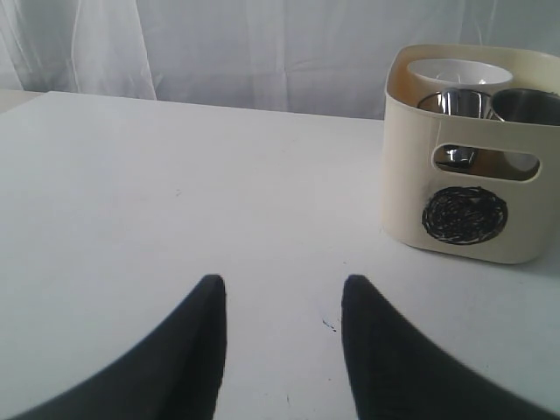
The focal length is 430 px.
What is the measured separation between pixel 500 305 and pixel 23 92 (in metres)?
0.985

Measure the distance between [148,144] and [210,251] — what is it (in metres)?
0.296

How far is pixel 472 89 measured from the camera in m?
0.507

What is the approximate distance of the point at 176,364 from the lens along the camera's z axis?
75 mm

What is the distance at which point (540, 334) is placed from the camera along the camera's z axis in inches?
14.12

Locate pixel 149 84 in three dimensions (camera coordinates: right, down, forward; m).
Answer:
(-0.269, -0.221, 0.900)

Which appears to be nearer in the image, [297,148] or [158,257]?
[158,257]

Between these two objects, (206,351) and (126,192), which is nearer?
(206,351)

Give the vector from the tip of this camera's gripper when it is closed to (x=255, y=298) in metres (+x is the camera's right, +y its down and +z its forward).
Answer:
(-0.023, 0.066, 0.269)

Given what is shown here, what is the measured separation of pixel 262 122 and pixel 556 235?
465mm

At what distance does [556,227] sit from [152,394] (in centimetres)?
46.9

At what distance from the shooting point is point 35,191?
1.810 ft

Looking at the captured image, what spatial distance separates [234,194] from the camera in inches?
21.69

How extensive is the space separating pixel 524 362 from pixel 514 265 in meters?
0.127

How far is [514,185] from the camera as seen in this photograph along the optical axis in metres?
0.397

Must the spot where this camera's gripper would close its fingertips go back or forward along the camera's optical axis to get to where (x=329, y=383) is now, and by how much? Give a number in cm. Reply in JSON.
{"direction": "forward", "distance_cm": 19.1}

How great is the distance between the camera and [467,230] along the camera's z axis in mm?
419

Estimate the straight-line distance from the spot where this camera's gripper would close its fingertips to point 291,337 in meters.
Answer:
0.245

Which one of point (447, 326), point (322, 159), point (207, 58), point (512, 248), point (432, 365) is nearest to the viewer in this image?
point (432, 365)

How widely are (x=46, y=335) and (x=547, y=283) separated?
44.6 cm

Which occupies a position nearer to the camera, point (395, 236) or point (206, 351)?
point (206, 351)

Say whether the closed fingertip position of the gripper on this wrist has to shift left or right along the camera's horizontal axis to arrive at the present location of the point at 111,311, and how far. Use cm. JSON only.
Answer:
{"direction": "left", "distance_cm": 14.4}

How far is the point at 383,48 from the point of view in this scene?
78.3 centimetres

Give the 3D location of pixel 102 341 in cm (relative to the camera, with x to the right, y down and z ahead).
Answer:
(-13.8, 11.9, 34.1)

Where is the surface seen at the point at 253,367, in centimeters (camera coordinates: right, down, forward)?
(-1.9, 13.2, 32.3)

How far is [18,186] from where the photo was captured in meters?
0.560

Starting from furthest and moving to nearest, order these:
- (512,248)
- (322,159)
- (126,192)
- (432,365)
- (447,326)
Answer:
(322,159) > (126,192) > (512,248) > (447,326) > (432,365)
